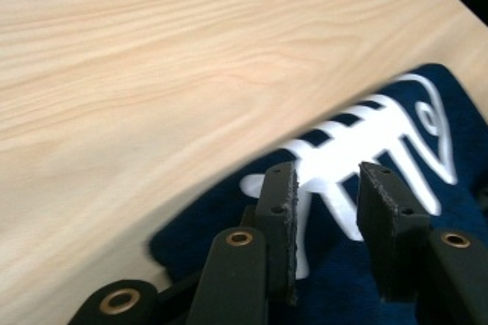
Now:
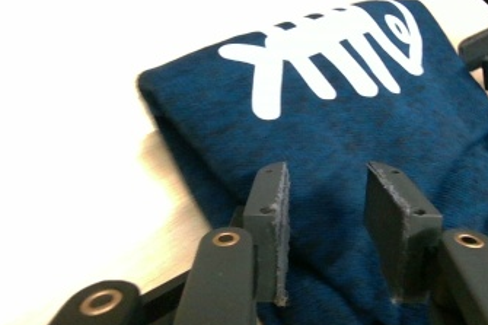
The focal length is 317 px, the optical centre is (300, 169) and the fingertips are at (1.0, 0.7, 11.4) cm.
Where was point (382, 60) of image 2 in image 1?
[420, 170]
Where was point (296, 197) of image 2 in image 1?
out of view
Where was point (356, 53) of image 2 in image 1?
[395, 167]
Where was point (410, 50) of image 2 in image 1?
[439, 145]
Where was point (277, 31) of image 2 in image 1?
[306, 148]
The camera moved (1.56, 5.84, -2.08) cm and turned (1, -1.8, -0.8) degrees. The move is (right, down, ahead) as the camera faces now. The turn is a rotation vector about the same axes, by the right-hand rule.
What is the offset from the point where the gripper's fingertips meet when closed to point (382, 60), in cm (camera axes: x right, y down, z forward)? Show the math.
In image 1: (420, 170)
Lens distortion: small
With the camera's turn undone = (420, 170) rotated by (-1, 1.8, 0.8) degrees = (431, 177)
Disparity in y = 177 − 60 = 117 px
Pixels from centre = 177 − 169 = 8 px
Depth = (focal length × move down − pixels from centre × move ahead) / disparity = (317 × 5.84 − 8 × (-2.08)) / 117 = (1851.28 − (-16.64)) / 117 = 1867.92 / 117 = 16.0 cm
Right of the camera = (x − centre x) × depth / focal length = (382 − 300) × 16.0 / 317 = 4.1 cm
Down from the camera = (y − centre y) × depth / focal length = (60 − 169) × 16.0 / 317 = -5.5 cm
Offset = (right, down, depth) − fingertips = (4.1, -5.5, 16.0) − (1.0, 0.7, 11.4) = (3.1, -6.2, 4.6) cm
If I closed now, would that point be between the fingertips? no
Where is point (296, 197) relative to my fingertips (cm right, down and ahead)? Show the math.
In image 1: out of view, so can't triangulate
Depth by eye ≈ 10.2 cm
Right of the camera = (x − centre x) × depth / focal length = (296 − 300) × 10.2 / 317 = -0.1 cm
Down from the camera = (y − centre y) × depth / focal length = (197 − 169) × 10.2 / 317 = 0.9 cm
Offset = (right, down, depth) − fingertips = (-0.1, 0.9, 10.2) − (1.0, 0.7, 11.4) = (-1.1, 0.2, -1.2) cm
If I closed now, would that point be between the fingertips? yes
